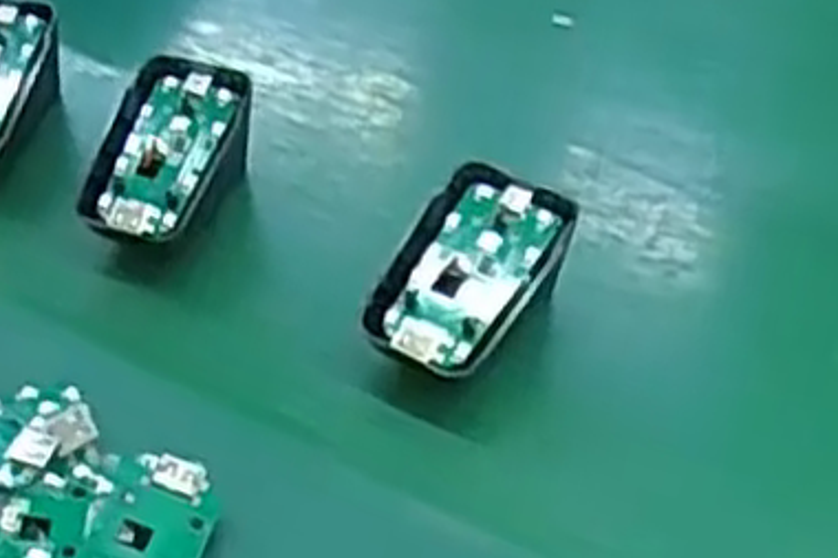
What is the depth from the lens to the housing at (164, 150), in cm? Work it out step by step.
Opposite edges: (215, 64), (134, 243)
Physical span parallel to the image plane ≈ 6.8 cm
Apparent span = √((215 − 134)² + (243 − 64)²) = 196 px
Focal length ≈ 1440 px
Depth = focal length × physical span / apparent span = 1440 × 6.8 / 196 = 50.0 cm
